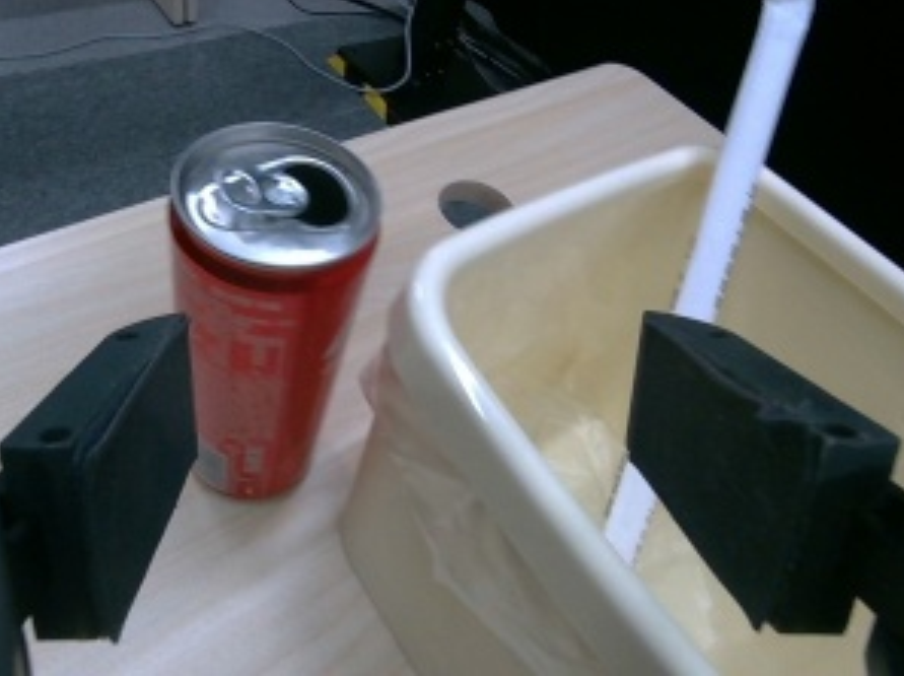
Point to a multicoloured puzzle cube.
not in this picture

